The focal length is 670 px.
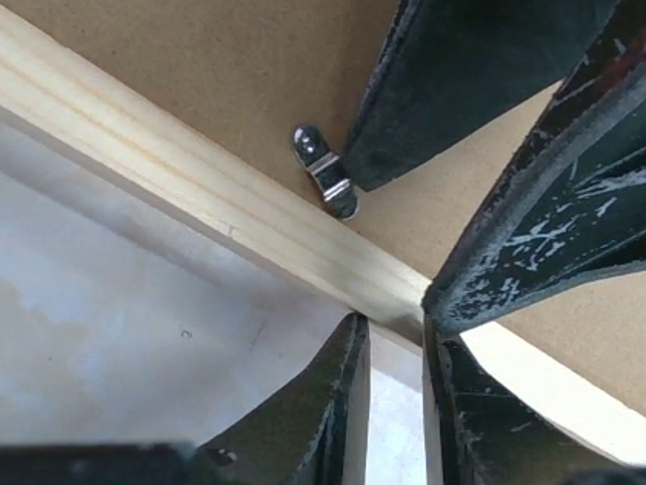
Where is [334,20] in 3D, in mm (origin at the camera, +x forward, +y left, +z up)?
(148, -3, 49)

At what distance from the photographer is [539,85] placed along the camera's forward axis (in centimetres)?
14.3

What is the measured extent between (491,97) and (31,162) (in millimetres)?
94

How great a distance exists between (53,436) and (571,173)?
11.1cm

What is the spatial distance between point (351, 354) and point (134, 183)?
1.94 inches

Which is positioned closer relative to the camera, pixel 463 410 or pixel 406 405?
pixel 463 410

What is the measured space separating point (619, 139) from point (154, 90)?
3.40 inches

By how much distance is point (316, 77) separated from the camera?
0.147m

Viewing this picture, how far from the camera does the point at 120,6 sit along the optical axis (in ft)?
0.425

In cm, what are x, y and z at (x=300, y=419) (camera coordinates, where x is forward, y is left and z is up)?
(8.9, 0.3, -2.4)

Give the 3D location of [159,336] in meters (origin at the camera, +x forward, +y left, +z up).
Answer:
(0.145, 0.034, -0.020)

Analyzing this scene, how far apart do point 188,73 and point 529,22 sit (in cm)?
6.9

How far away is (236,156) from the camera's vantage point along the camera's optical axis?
0.140 m

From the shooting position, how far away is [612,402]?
7.16 inches

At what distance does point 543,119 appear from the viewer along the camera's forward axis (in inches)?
3.65

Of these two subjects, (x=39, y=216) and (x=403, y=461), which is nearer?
(x=39, y=216)

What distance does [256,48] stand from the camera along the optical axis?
0.462 feet

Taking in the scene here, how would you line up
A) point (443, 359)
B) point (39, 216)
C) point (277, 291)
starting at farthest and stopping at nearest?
point (277, 291)
point (39, 216)
point (443, 359)

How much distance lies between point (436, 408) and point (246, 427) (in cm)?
3.3

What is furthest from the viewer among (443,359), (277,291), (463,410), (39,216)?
(277,291)

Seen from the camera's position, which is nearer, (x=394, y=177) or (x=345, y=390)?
(x=345, y=390)

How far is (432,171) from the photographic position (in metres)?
0.163

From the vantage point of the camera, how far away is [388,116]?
137 mm
